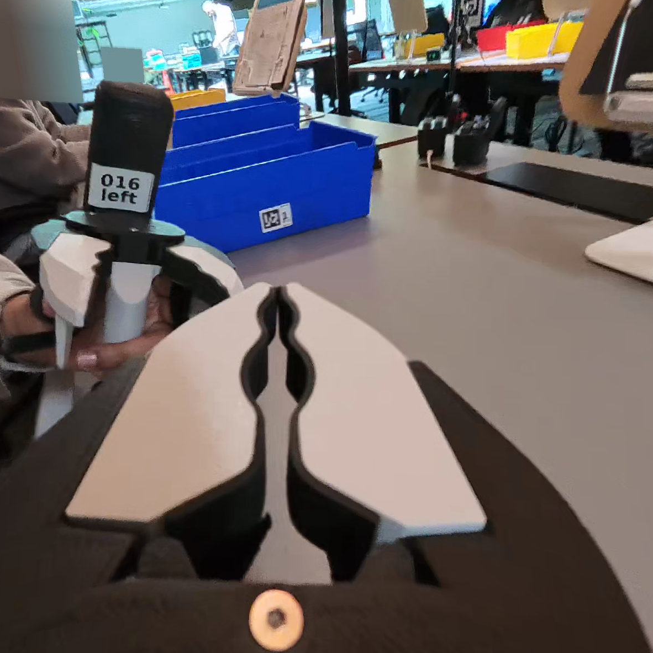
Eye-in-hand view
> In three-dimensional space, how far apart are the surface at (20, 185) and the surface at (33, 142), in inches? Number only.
4.2
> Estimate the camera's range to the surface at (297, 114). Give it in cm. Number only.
95.4
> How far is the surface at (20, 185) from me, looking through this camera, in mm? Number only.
931
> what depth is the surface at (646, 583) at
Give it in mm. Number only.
214
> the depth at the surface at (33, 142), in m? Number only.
0.893
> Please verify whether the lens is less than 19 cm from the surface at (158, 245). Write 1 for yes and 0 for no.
0
